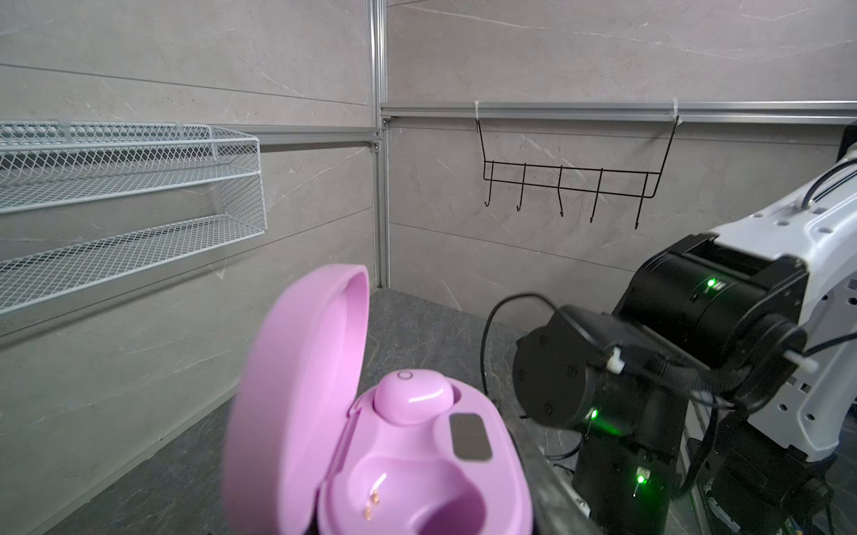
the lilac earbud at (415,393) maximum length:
2.1 centimeters.
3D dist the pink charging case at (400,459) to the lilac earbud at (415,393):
1.6 centimeters.
